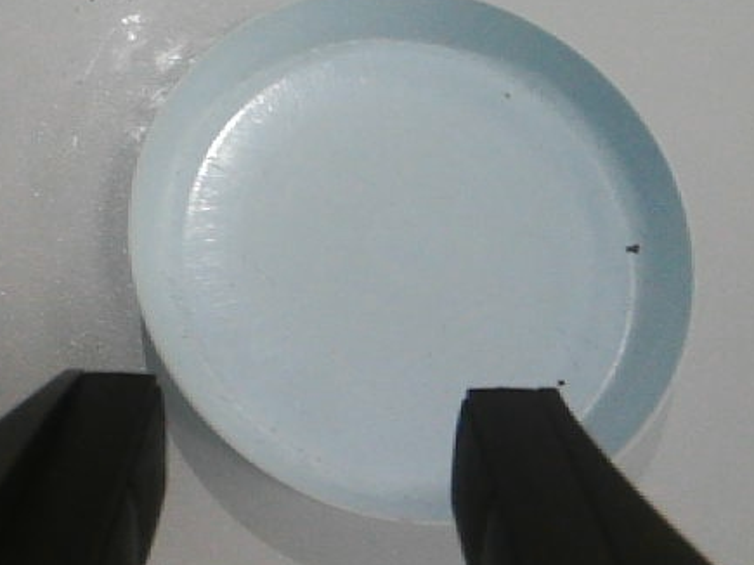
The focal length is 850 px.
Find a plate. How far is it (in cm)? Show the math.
Pixel: (403, 205)
Endpoints: (157, 346), (657, 148)
Size in the image = sqrt((657 - 157)**2 + (346 - 148)**2) = 538 px
Actual size ~ 18.7 cm
Depth = focal length * actual size / size in the image = 850 * 18.7 / 538 = 29.5 cm
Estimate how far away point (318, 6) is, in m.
0.313
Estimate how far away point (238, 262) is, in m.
0.286
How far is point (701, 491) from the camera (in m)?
0.276
